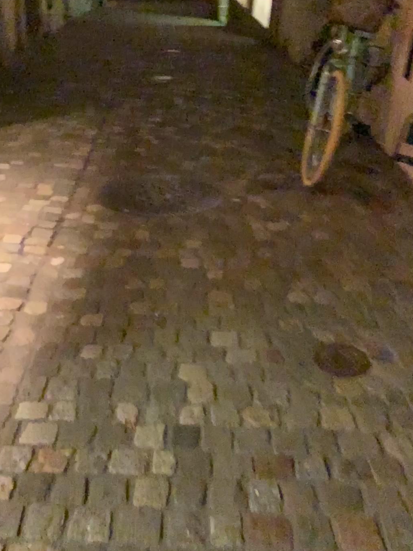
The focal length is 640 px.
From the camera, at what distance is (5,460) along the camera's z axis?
1.68 m

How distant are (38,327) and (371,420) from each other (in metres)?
1.17

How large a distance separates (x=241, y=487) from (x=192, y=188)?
7.54 feet

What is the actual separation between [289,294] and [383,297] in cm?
37

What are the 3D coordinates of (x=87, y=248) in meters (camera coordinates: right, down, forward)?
(-0.54, -0.12, 2.89)

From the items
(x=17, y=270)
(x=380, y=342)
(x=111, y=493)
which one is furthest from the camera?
(x=17, y=270)

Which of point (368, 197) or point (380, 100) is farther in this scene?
point (380, 100)

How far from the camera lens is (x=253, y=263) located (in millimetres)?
2800

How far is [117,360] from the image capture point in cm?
212

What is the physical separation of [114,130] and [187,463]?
11.3 feet

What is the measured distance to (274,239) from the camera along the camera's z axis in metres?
3.05

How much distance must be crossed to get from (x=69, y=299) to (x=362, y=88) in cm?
279

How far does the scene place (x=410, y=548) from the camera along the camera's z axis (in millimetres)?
1501

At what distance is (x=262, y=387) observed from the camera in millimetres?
2020

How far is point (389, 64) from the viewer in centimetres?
423

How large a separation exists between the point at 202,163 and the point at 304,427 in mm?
2540

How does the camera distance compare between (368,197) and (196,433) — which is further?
(368,197)

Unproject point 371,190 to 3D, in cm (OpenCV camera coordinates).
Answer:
(95, -48, 372)

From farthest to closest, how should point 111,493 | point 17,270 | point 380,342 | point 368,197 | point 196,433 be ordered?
point 368,197, point 17,270, point 380,342, point 196,433, point 111,493

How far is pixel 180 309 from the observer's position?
2.44 metres

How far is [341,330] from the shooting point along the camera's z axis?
7.68ft

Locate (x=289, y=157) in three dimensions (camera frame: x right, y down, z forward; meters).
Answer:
(0.55, -0.78, 4.27)
